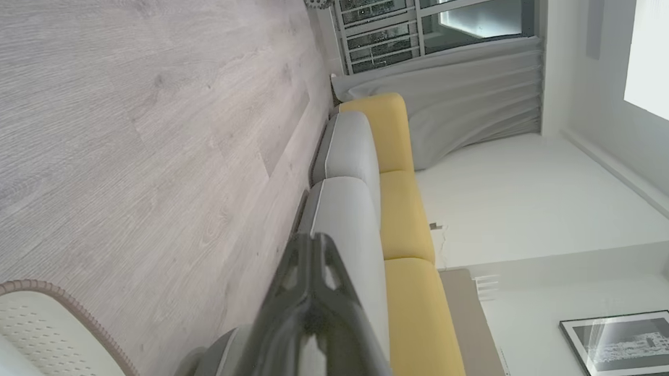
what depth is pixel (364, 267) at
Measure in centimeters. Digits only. 129
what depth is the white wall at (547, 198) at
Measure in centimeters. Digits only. 293
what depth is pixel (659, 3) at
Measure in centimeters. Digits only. 255
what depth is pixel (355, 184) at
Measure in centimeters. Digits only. 184
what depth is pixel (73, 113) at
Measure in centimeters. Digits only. 58
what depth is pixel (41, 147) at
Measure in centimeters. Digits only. 51
